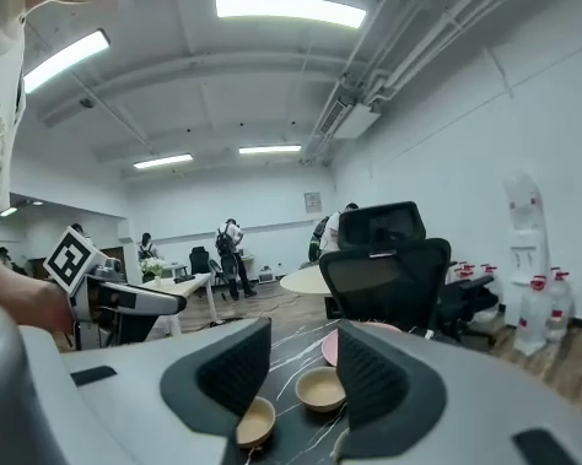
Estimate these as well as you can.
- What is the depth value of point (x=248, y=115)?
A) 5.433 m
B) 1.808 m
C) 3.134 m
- C
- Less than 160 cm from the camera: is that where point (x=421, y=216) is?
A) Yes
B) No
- B
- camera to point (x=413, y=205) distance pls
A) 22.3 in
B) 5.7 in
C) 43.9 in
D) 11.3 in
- A
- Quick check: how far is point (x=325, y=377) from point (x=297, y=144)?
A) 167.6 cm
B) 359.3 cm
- B
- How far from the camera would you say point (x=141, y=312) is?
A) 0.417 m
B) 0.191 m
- B
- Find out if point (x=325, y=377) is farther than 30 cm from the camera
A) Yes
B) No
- A
